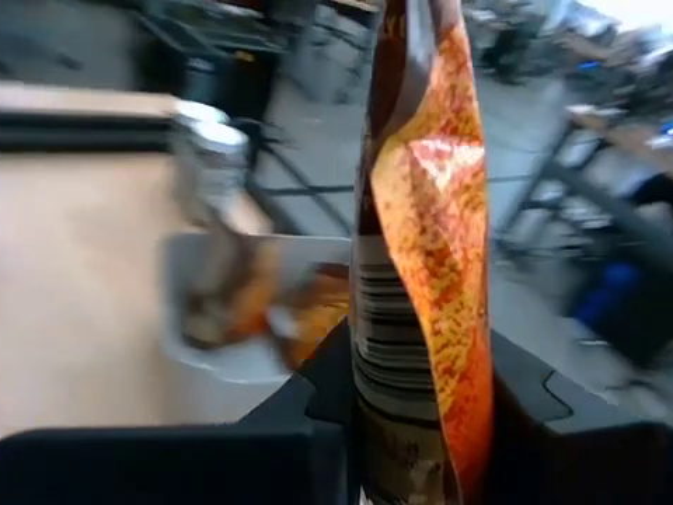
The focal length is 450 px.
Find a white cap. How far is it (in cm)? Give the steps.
Position in the image: (218, 138)
Endpoints: (192, 129), (244, 146)
Size in pixels = √((244 - 192)² + (146 - 129)²) = 55 px
Actual size ≈ 5.4 cm
Depth = focal length · actual size / size in pixels = 450 · 5.4 / 55 = 44.2 cm
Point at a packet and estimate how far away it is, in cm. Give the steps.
Position in the image: (421, 335)
Endpoints: (353, 254), (486, 249)
Size in pixels = √((486 - 353)² + (254 - 249)²) = 133 px
Actual size ≈ 2.0 cm
Depth = focal length · actual size / size in pixels = 450 · 2.0 / 133 = 6.8 cm
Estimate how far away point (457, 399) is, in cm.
6.4
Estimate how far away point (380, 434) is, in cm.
6.8
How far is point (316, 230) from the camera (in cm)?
212.7
